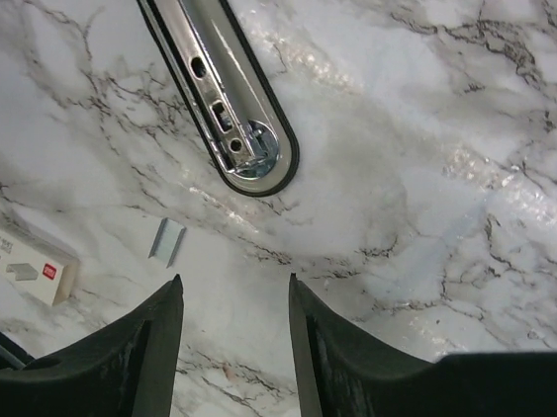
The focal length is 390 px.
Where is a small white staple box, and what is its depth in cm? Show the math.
Location: (38, 267)
Opposite edges: (17, 285), (42, 240)
Size in the image = √((42 - 17)² + (285 - 240)²) = 51 px
True size ≈ 3.3 cm
Distance = focal length · true size / size in the image = 390 · 3.3 / 51 = 25.2 cm
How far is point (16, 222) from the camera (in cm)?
24.8
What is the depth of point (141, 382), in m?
0.093
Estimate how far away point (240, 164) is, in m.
0.171
